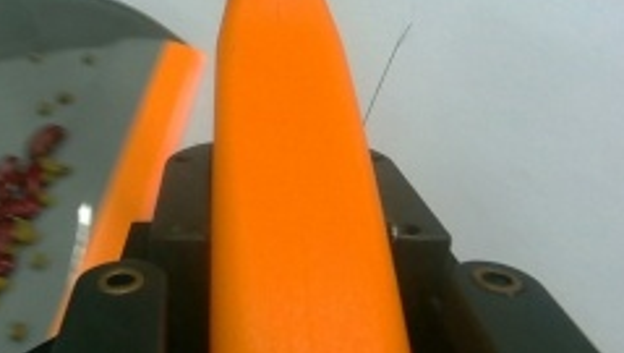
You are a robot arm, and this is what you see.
camera depth of the handle at (296, 239) (cm): 7.6
camera depth of point (429, 239) (cm): 8.2
camera depth of point (484, 231) (cm): 19.4
